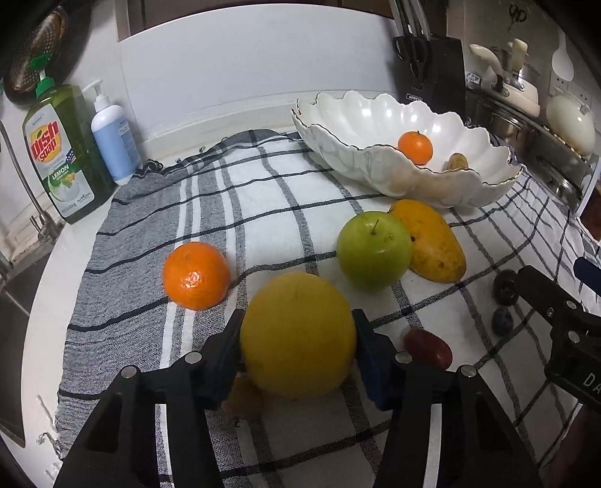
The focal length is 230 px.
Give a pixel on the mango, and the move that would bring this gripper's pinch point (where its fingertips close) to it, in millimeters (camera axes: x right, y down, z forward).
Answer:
[431,243], offset (89, -42, 5)

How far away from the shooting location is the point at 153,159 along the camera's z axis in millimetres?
325

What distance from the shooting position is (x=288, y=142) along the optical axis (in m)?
0.303

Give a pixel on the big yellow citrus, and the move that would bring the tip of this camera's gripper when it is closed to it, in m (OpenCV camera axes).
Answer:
[298, 334], offset (0.000, -0.006, -0.051)

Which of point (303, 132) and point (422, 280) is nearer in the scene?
point (422, 280)

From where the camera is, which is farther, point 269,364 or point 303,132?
point 303,132

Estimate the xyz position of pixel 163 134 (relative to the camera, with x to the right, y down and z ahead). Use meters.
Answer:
(-0.230, -0.206, 0.308)

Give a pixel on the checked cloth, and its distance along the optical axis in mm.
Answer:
(263,211), 209 mm

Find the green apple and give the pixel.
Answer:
[373, 249]

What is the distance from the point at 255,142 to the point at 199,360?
311 mm

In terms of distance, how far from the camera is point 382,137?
12.11 inches

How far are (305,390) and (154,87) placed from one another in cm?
43.8

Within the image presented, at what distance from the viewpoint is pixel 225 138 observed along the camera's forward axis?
1.058 ft

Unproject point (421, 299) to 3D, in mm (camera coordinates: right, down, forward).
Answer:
(86, 31, 141)

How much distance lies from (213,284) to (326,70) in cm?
42.3

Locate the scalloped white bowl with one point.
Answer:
(376,165)

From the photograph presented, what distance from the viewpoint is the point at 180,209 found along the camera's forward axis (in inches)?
8.71

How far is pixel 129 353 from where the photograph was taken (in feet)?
0.390

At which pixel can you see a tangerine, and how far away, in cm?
[196,274], 12.6 cm

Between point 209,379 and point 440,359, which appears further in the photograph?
point 440,359

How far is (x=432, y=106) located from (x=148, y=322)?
51.1 centimetres

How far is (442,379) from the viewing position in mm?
61

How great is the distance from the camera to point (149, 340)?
12.7 cm
